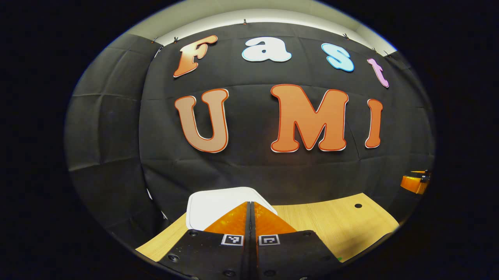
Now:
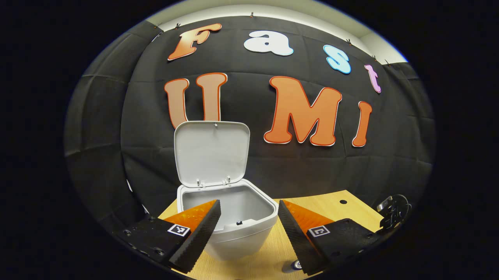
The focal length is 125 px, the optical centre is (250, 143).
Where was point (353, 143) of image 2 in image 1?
[366, 145]
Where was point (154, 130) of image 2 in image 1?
[170, 144]
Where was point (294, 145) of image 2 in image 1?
[302, 152]
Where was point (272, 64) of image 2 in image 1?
[272, 72]
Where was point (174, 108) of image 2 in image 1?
[186, 124]
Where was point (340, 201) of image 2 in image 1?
[355, 205]
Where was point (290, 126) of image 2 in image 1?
[296, 134]
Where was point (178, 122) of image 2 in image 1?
[191, 137]
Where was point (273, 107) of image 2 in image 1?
[277, 116]
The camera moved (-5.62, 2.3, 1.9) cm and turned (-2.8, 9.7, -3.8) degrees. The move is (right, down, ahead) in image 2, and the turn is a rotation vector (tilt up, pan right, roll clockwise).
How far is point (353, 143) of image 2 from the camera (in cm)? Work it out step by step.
In image 1: (366, 145)
Lens distortion: too large to triangulate
Depth by eye ≈ 55.6 cm
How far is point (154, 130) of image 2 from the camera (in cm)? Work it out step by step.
In image 1: (170, 144)
Lens distortion: too large to triangulate
Depth by eye ≈ 49.8 cm
